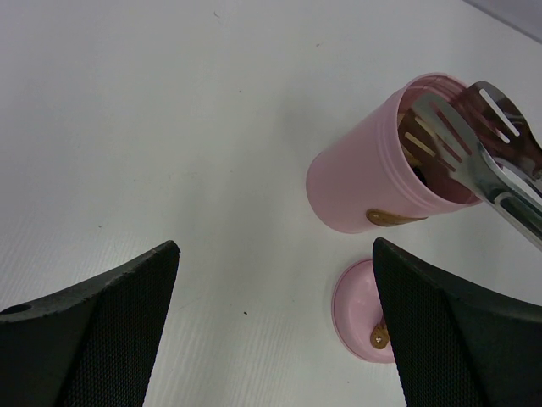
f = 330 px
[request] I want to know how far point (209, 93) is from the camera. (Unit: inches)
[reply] 14.3 inches
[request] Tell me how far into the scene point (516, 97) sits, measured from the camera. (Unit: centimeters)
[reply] 51.7 centimeters
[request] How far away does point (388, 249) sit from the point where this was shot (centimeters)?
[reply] 12.6 centimeters
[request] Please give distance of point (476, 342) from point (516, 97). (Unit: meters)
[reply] 0.594 meters
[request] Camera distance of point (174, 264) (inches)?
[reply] 5.7 inches
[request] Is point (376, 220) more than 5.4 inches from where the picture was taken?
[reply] Yes
